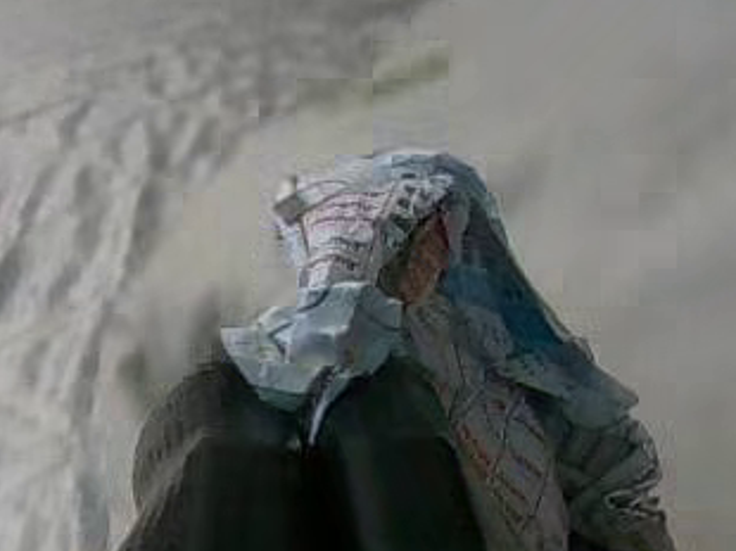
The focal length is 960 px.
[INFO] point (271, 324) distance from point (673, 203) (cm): 15.4
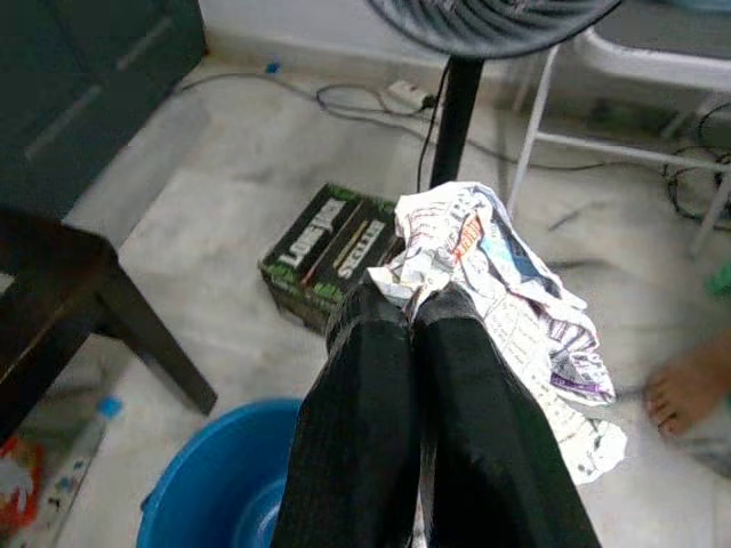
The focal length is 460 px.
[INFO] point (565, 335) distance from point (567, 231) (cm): 92.2
